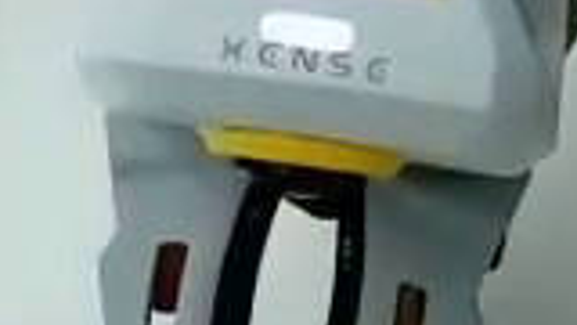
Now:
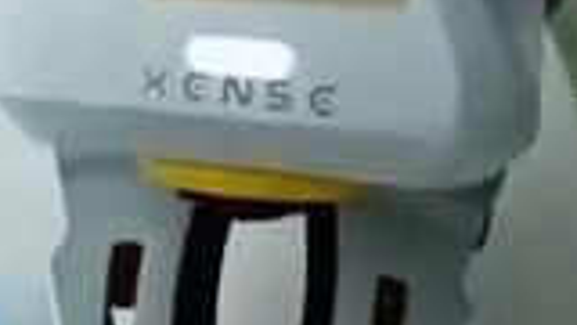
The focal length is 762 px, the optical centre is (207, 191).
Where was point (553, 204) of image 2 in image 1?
out of view
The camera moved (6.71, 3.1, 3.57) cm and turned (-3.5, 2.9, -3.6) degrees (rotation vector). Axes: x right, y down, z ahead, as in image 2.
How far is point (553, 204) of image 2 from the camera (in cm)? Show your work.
Match in image 1: out of view, so can't triangulate
Depth ≈ 26.0 cm
